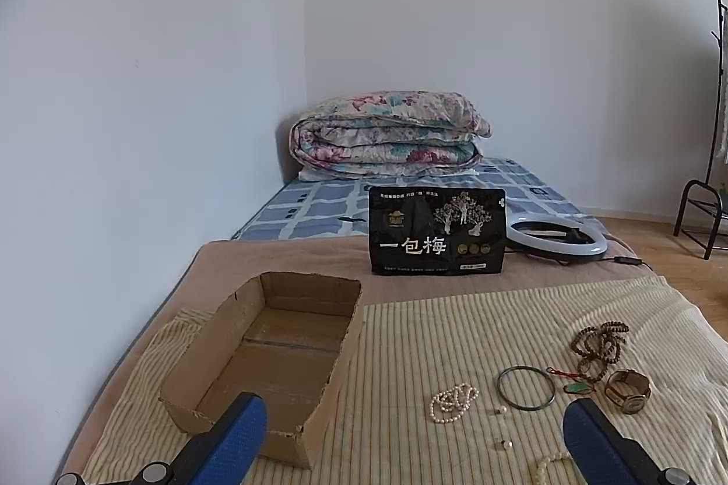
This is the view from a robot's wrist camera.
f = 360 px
> Name the smaller of the two real objects: the wristwatch at pixel 631,403 or the black snack bag at pixel 424,229.
the wristwatch
> The black snack bag at pixel 424,229 won't move. To reach it, does the wristwatch at pixel 631,403 go up or down in the image?
up
> Across the image, toward the wristwatch at pixel 631,403, which way does the cardboard box at pixel 281,340 need to go? Left or right?
right
> Given that the black snack bag at pixel 424,229 won't move, must the wristwatch at pixel 631,403 go left or right to reach it?
left
> The cardboard box at pixel 281,340 doesn't move. Which direction in the frame, up or down, does the black snack bag at pixel 424,229 have to travel to reach it?
down
> To get the black snack bag at pixel 424,229 over to the wristwatch at pixel 631,403, would it have to move closer to the camera or farther from the camera?
closer
